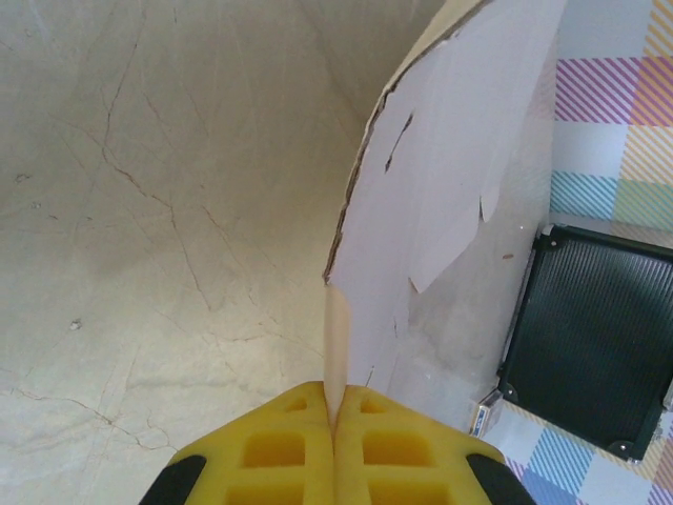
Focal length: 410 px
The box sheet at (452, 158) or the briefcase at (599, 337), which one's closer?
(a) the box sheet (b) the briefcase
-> (a)
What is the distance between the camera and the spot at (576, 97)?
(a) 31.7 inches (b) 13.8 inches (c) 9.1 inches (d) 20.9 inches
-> (d)
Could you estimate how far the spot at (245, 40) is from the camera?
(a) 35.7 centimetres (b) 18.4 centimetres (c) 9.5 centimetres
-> (b)
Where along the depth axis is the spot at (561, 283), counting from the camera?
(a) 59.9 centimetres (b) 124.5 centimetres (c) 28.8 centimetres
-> (a)
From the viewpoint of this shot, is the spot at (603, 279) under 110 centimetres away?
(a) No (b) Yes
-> (b)
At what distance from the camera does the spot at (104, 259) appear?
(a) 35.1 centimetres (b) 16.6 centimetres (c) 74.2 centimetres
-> (b)
